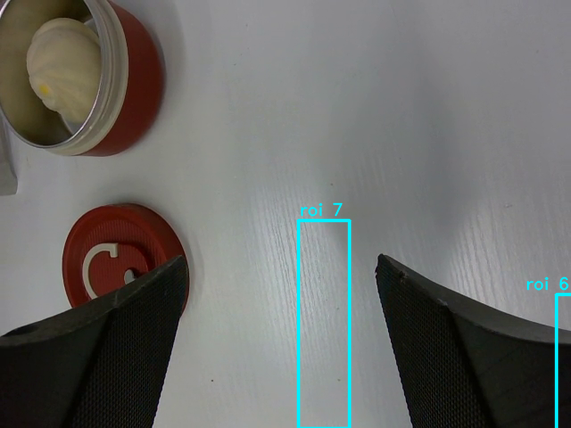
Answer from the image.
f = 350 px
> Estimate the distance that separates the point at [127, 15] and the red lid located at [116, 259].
17.7 centimeters.
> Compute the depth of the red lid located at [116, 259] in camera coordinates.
27.2 centimeters.
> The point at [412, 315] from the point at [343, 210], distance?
11.9 centimeters.
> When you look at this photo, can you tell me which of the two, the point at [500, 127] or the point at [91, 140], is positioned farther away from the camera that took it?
The point at [91, 140].
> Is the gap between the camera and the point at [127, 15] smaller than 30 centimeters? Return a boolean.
True
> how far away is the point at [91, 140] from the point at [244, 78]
11.2 centimeters.
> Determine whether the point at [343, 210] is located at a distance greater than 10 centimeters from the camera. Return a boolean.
True
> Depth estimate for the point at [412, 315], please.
10.7 centimeters.
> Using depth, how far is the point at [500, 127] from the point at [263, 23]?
15.9 centimeters.
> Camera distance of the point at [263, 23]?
22.9 centimeters.
